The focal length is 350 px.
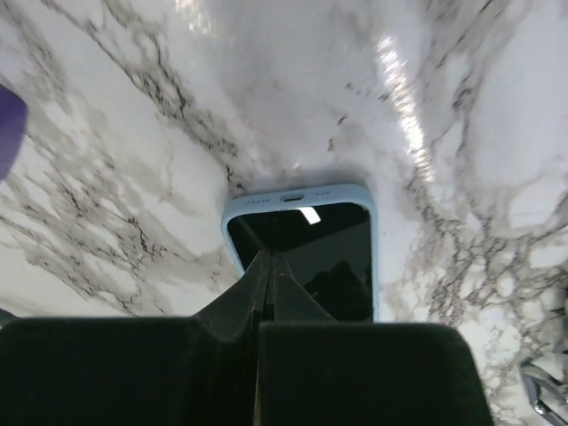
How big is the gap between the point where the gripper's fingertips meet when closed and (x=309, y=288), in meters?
0.059

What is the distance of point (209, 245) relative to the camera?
196mm

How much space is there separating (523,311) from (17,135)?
0.301 meters

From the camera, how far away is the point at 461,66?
0.407 ft

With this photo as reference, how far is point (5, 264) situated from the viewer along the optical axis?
8.57 inches

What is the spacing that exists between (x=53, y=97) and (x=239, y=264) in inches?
4.40

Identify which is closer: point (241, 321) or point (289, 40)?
point (241, 321)

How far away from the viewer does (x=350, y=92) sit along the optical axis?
13.3 centimetres

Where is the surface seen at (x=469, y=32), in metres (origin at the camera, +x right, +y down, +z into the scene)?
(0.062, -0.063, 0.116)

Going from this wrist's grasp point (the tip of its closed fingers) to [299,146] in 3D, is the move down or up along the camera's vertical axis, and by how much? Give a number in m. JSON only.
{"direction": "up", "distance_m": 0.049}

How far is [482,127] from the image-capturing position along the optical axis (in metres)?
0.140

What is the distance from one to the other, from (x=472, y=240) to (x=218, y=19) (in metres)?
0.161

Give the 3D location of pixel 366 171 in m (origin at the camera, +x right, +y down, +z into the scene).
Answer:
(0.036, -0.021, 0.157)

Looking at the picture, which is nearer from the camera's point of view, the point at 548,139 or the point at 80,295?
the point at 548,139

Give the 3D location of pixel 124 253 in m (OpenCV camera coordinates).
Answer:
(-0.096, 0.021, 0.205)

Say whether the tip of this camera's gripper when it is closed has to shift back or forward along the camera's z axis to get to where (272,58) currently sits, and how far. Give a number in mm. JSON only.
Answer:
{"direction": "back", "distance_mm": 24}

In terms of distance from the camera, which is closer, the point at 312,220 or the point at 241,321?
the point at 241,321

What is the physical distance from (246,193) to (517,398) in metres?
0.345

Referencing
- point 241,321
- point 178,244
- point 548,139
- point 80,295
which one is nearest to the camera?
point 241,321

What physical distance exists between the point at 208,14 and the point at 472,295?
0.696ft

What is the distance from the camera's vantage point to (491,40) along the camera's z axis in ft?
0.386

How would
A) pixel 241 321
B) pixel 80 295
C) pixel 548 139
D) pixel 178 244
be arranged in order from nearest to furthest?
pixel 241 321, pixel 548 139, pixel 178 244, pixel 80 295

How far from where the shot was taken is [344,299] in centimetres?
20.5

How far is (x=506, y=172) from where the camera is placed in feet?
0.506

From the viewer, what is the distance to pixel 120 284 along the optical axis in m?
0.227

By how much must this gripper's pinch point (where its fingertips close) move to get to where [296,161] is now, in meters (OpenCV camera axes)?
(0.011, -0.044, 0.006)

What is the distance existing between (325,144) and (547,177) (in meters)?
0.102
